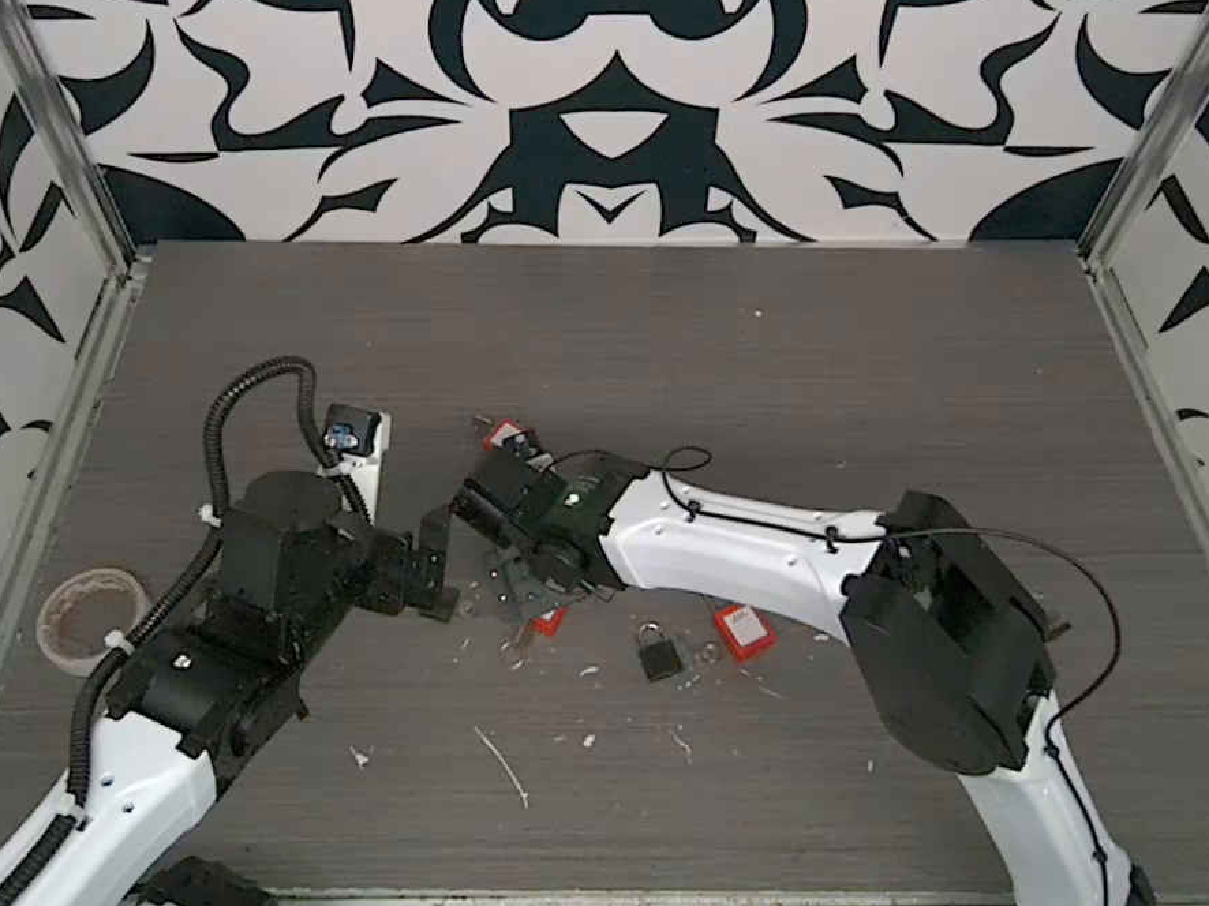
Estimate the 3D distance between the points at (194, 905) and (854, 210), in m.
0.990
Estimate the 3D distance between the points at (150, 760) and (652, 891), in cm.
44.7
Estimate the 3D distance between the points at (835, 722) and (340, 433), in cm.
50.3
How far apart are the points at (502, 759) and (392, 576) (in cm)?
24.4
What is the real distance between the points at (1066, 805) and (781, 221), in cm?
80.2
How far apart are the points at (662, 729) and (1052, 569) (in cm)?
44.1
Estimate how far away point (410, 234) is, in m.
1.269
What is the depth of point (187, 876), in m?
0.675
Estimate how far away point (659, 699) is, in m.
0.901
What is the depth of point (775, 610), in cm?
59.8
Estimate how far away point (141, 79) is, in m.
1.109
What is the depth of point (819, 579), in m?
0.556
